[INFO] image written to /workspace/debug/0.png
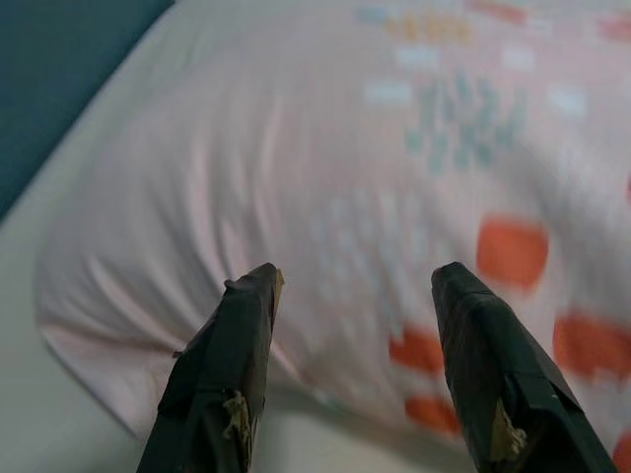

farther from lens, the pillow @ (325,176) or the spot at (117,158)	The spot at (117,158).
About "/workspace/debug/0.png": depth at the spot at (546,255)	15 centimeters.
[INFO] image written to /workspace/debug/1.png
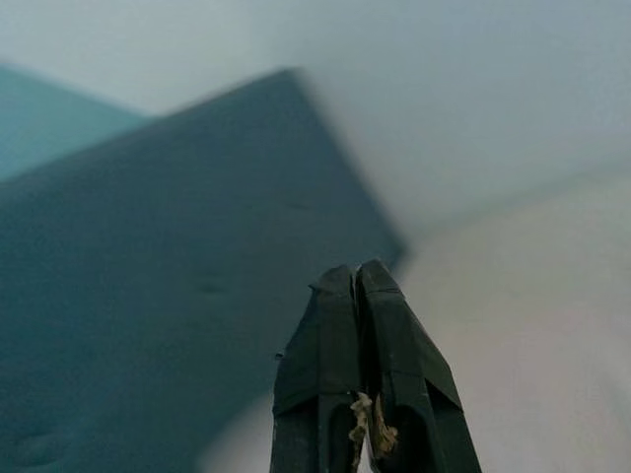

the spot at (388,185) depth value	83 centimeters.
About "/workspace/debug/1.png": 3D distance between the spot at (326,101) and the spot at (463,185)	32 centimeters.
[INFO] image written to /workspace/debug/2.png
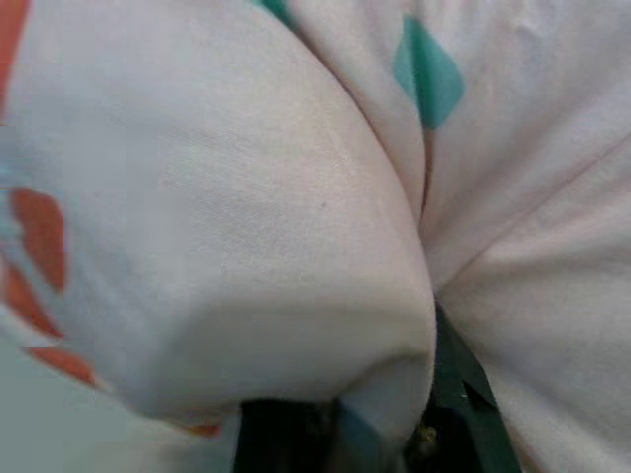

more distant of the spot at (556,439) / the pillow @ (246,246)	The spot at (556,439).
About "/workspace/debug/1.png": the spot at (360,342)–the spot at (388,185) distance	77 centimeters.
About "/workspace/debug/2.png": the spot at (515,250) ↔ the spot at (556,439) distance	4 centimeters.
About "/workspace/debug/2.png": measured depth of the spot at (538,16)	6 centimeters.
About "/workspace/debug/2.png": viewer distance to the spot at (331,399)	6 centimeters.
